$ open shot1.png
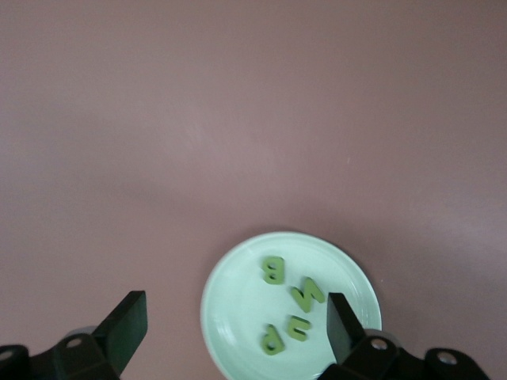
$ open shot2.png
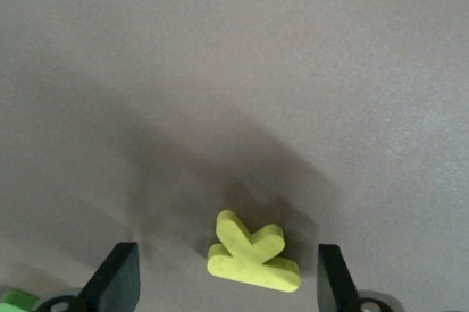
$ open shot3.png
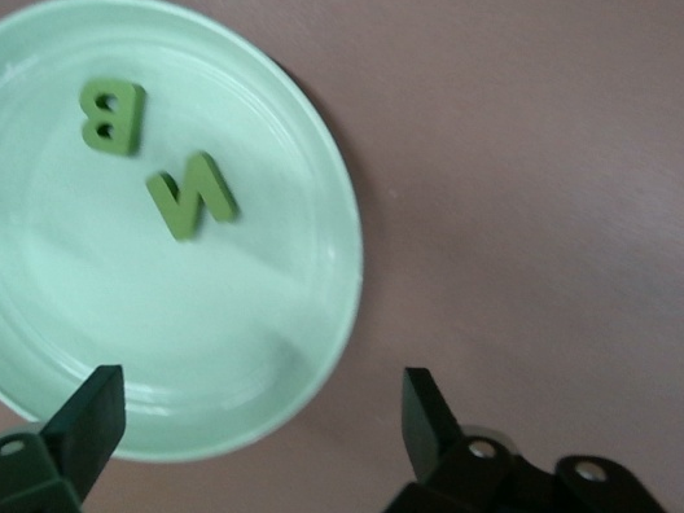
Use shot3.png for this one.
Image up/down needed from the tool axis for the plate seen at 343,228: up
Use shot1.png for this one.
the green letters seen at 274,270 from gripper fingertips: 8.0 inches
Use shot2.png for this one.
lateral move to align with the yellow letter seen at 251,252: right 0.4 inches
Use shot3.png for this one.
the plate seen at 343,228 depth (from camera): 7.7 inches
